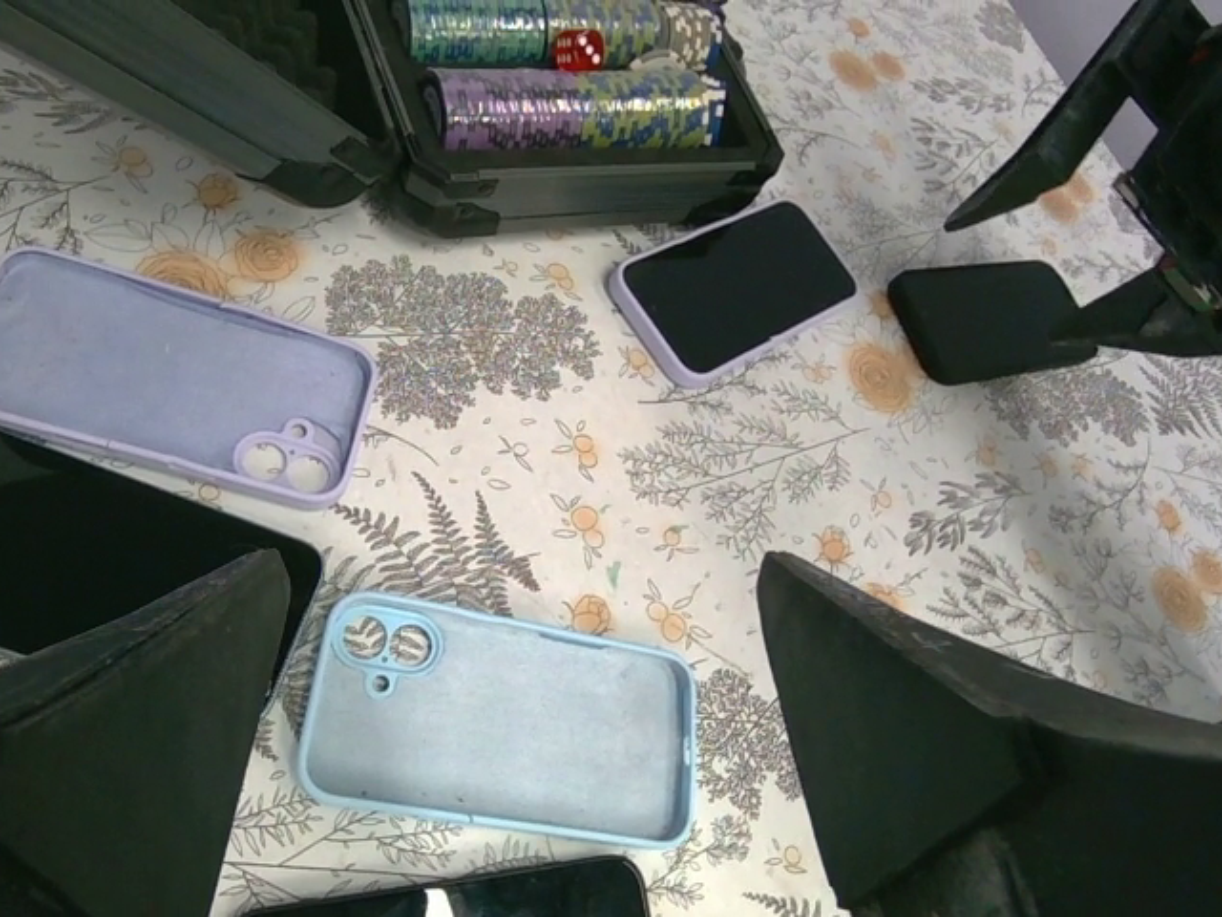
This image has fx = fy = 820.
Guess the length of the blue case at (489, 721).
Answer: 15.2 centimetres.
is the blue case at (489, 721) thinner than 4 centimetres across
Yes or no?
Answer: No.
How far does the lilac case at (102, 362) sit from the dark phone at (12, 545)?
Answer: 7.9 centimetres.
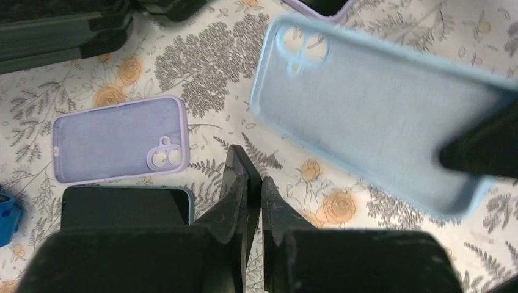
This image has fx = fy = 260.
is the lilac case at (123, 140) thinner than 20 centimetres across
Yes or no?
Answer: Yes.
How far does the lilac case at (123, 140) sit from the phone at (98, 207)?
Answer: 7.1 centimetres.
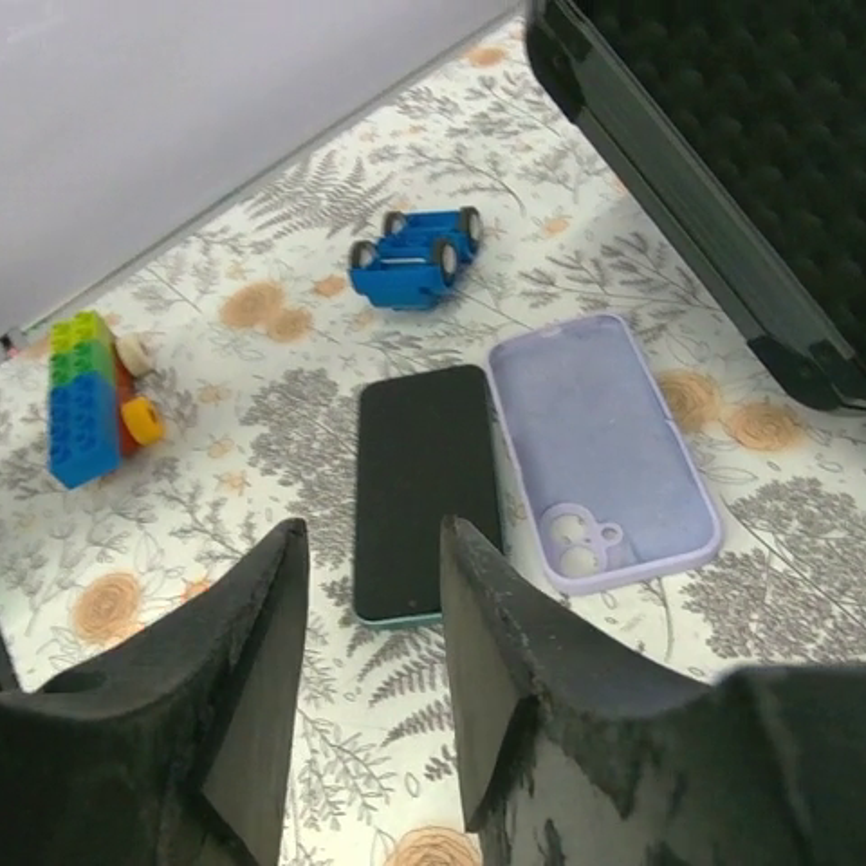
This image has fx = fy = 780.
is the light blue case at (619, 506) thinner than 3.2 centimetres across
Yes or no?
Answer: No.
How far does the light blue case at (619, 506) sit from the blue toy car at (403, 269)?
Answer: 17.6 centimetres.
